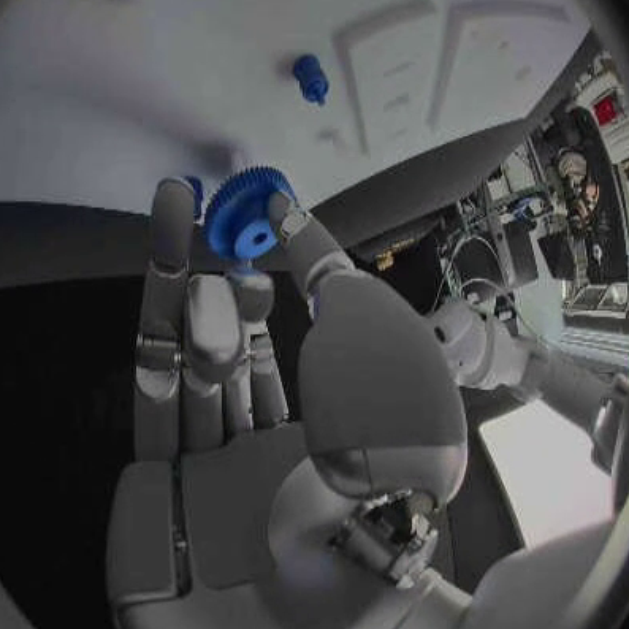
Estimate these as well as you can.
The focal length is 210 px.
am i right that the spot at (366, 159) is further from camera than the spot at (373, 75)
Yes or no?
Yes

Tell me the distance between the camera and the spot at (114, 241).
13.9cm

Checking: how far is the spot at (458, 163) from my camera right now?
25.9cm

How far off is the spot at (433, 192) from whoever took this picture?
37.5cm

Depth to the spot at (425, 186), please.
32.8cm

